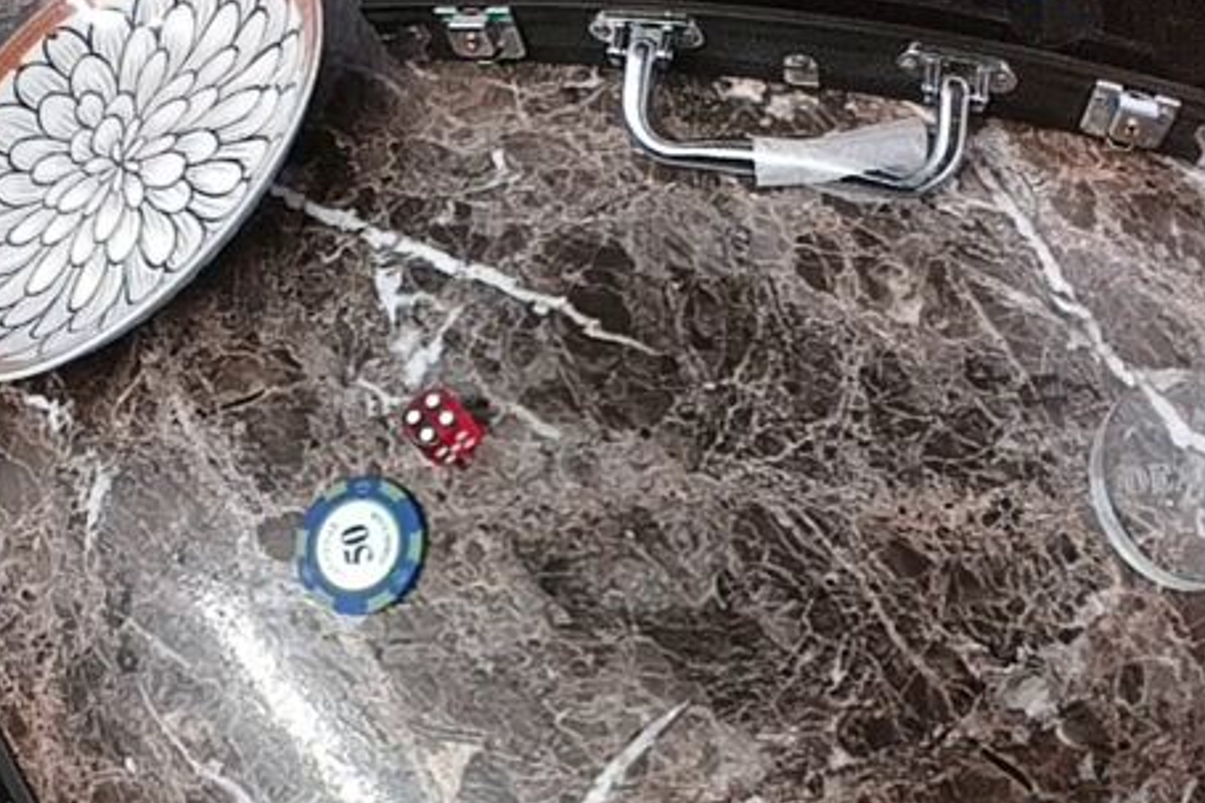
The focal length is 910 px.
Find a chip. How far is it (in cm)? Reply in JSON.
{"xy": [364, 528], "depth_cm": 25.2}
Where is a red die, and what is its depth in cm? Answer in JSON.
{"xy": [446, 433], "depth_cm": 24.3}
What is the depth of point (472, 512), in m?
0.25
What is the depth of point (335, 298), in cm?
28.0
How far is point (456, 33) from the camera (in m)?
0.27
